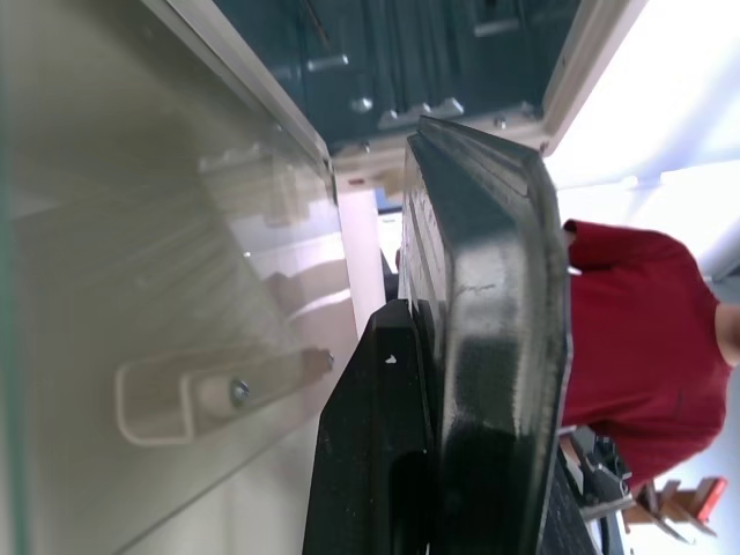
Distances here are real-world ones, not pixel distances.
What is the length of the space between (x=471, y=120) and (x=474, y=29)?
0.062 metres

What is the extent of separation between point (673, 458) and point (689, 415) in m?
0.090

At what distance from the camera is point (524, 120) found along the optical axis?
29.5 cm

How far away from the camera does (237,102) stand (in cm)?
25.4

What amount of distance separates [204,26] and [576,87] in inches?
7.14

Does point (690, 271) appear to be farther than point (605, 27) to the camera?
Yes

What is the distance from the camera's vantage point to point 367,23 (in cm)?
31.8

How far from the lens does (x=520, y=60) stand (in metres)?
0.295

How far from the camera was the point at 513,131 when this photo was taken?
30.0 centimetres

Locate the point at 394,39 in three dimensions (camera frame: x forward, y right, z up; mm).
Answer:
(314, 17, 166)

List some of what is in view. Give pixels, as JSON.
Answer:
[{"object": "door", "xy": [150, 346]}]

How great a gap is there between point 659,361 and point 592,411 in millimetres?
159

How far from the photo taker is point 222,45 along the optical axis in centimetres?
18.2

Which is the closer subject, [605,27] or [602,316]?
[605,27]

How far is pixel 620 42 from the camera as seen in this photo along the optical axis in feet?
0.627

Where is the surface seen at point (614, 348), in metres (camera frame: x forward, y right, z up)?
(0.869, 0.468, -0.134)

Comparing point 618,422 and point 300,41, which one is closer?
point 300,41

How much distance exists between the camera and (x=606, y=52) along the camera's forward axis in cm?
20.0
